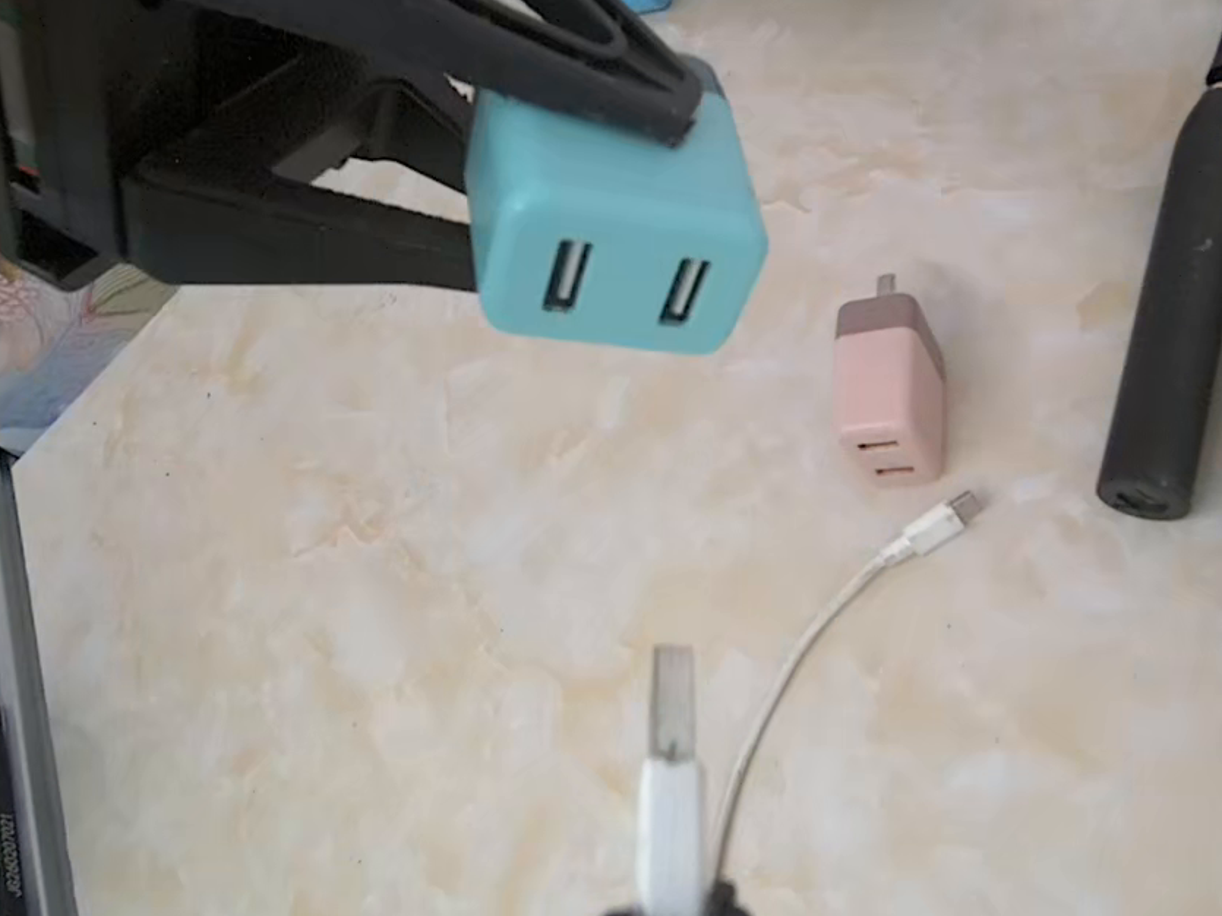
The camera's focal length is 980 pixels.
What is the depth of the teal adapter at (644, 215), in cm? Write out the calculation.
Physical size: about 4.1 cm
Opposite edges: (473, 244), (754, 197)
Apparent size = sqrt((754 - 473)^2 + (244 - 197)^2) = 285 px
Depth = focal length * physical size / apparent size = 980 * 4.1 / 285 = 14.1 cm
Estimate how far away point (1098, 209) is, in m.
0.34
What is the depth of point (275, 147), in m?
0.16
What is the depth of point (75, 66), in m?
0.14
